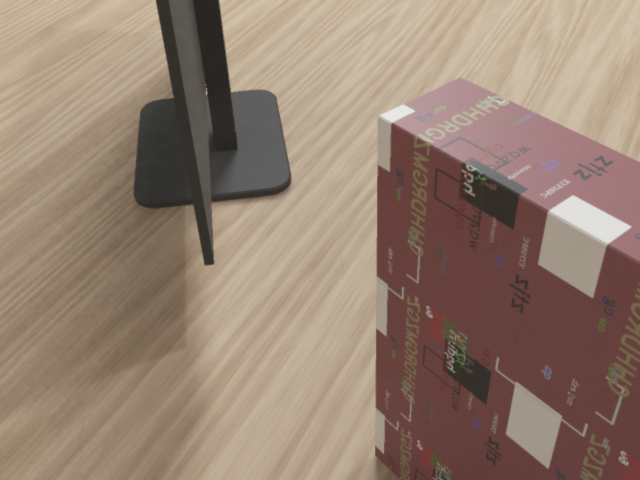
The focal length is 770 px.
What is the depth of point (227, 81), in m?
0.818
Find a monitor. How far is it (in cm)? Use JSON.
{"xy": [231, 153], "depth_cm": 86.8}
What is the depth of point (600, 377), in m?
0.337
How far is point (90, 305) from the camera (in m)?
0.702
